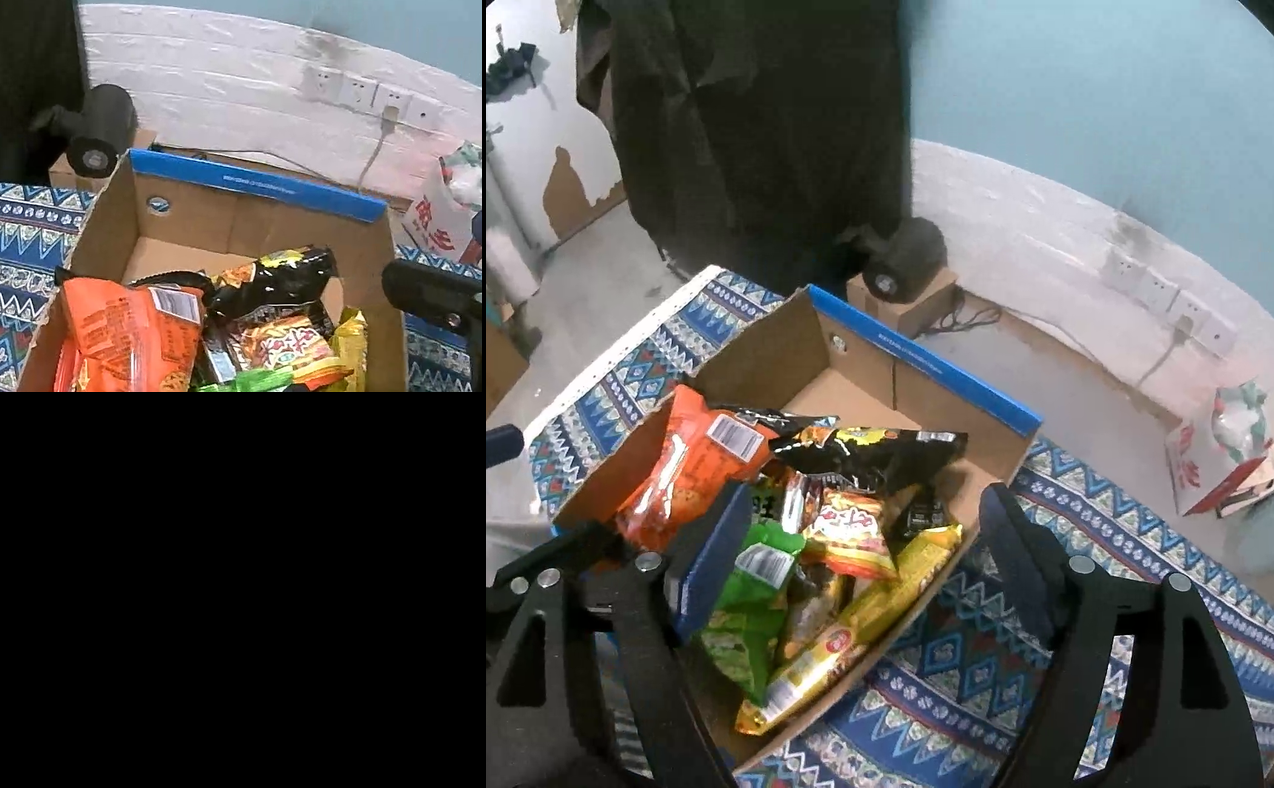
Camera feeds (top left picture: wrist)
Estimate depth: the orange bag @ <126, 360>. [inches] 7.3 inches
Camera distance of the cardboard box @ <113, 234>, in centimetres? 32.2 centimetres
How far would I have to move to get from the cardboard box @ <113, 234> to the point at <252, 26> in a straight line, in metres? 0.658 metres
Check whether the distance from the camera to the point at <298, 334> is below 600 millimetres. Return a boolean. True
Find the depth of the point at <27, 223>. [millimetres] 395 millimetres
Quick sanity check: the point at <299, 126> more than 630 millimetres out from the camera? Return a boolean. True
